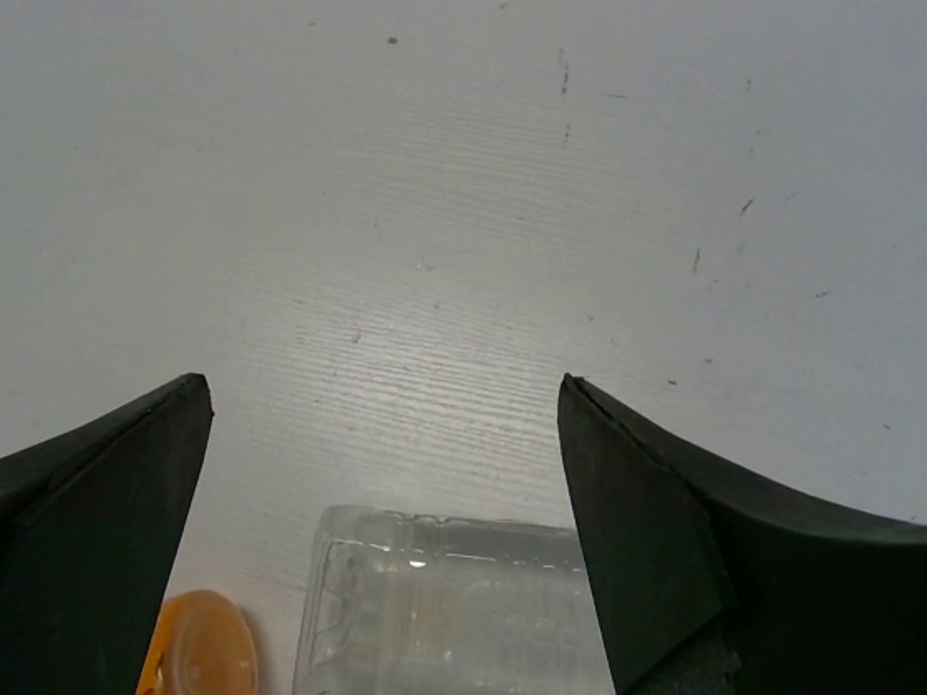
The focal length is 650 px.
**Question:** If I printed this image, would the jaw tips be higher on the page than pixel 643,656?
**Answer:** Yes.

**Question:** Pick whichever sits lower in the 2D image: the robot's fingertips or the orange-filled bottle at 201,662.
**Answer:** In the 2D image, the orange-filled bottle at 201,662 appears lower than the robot's fingertips.

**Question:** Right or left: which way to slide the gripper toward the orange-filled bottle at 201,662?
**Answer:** Aligning the TCP with the orange-filled bottle at 201,662 requires a shift to the left.

